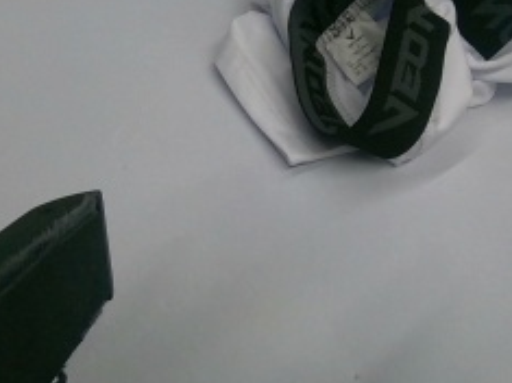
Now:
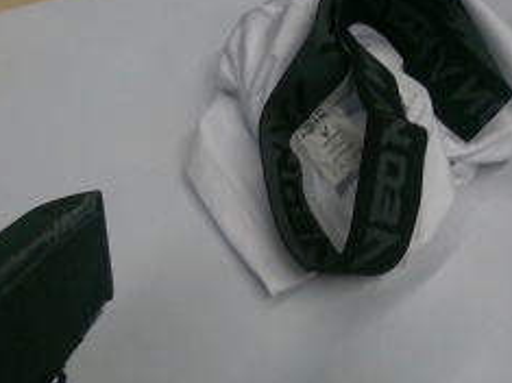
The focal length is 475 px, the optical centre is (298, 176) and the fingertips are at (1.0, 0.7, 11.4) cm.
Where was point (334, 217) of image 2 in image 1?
[354, 110]
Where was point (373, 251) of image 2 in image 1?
[392, 120]
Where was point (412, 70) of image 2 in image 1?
out of view
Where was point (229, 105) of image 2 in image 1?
[261, 18]
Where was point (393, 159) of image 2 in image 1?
[416, 39]
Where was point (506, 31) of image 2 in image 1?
out of view
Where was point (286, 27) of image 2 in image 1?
out of view
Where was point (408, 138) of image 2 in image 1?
[431, 24]
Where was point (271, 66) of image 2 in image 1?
out of view
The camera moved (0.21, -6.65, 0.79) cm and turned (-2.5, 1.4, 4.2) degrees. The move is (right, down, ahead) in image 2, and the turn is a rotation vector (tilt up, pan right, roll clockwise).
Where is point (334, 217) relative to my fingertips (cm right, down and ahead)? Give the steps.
Match in image 1: (354, 110)
Lens distortion: small
With the camera's turn undone = (354, 110) rotated by (2.5, -1.4, -4.2) degrees = (337, 85)
Shift in y = 85 - 217 = -132 px
Pixels from centre = 85 - 176 = -91 px
Depth = (focal length * move down - pixels from centre * move ahead) / shift = (475 * (-6.65) - (-91) * 0.79) / (-132) = (-3158.75 - (-71.89)) / (-132) = -3086.86 / (-132) = 23.4 cm
Right of the camera = (x - centre x) * depth / focal length = (334 - 298) * 23.4 / 475 = 1.8 cm
Down from the camera = (y - centre y) * depth / focal length = (217 - 176) * 23.4 / 475 = 2.0 cm
Offset = (right, down, depth) - fingertips = (1.8, 2.0, 23.4) - (1.0, 0.7, 11.4) = (0.8, 1.3, 12.0) cm
Between the fingers? no
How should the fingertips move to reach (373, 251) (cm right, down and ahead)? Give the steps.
Match in image 1: (392, 120)
Lens distortion: small
With the camera's turn undone = (392, 120) rotated by (2.5, -1.4, -4.2) degrees = (375, 93)
Shift in y = 93 - 251 = -158 px
Pixels from centre = 93 - 176 = -83 px
Depth = (focal length * move down - pixels from centre * move ahead) / shift = (475 * (-6.65) - (-83) * 0.79) / (-158) = (-3158.75 - (-65.57)) / (-158) = -3093.18 / (-158) = 19.6 cm
Right of the camera = (x - centre x) * depth / focal length = (373 - 298) * 19.6 / 475 = 3.1 cm
Down from the camera = (y - centre y) * depth / focal length = (251 - 176) * 19.6 / 475 = 3.1 cm
Offset = (right, down, depth) - fingertips = (3.1, 3.1, 19.6) - (1.0, 0.7, 11.4) = (2.1, 2.4, 8.2) cm
Between the fingers? no
